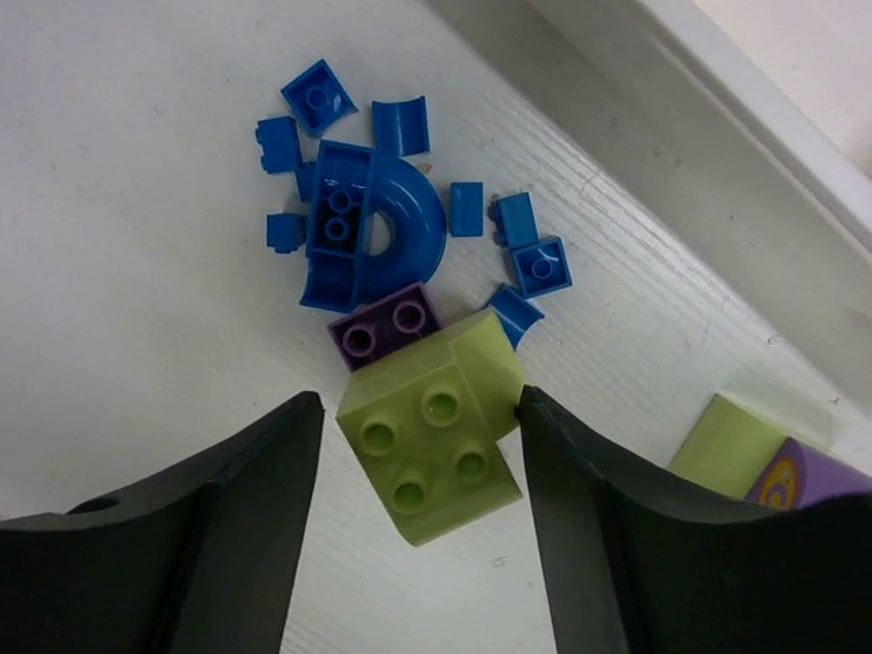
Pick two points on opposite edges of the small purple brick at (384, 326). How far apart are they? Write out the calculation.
Physical span ≈ 3.0 cm
Opposite edges: (339, 349), (431, 304)
Apparent span = √((431 - 339)² + (349 - 304)²) = 102 px
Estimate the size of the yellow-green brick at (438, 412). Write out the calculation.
Physical span ≈ 4.7 cm
Opposite edges: (407, 348), (486, 512)
Apparent span = √((486 - 407)² + (512 - 348)²) = 182 px
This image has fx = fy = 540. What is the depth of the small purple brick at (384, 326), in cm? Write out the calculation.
Depth = focal length · physical span / apparent span = 540 · 3.0 / 102 = 15.9 cm
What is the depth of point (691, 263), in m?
0.173
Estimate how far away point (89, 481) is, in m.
0.198
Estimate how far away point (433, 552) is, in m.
0.202
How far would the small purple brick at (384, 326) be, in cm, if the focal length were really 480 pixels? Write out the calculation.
Depth = focal length · physical span / apparent span = 480 · 3.0 / 102 = 14.1 cm
